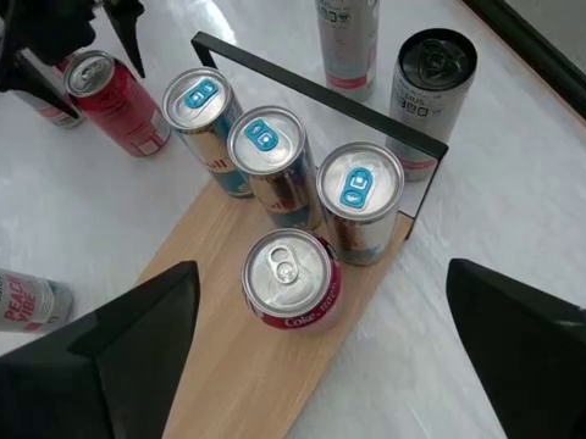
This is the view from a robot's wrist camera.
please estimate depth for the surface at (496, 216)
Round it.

about 0.39 m

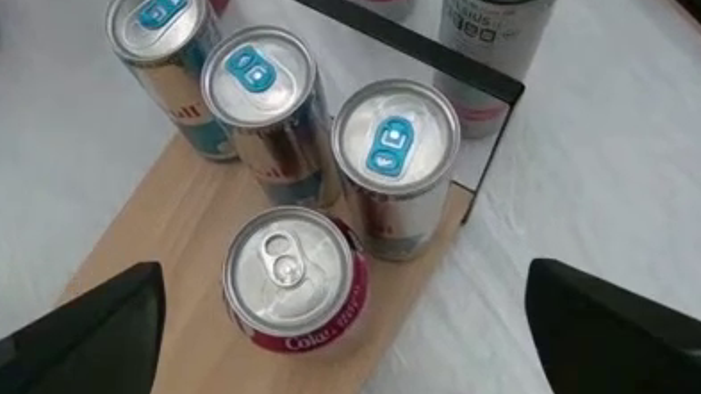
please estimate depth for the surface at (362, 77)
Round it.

about 0.45 m

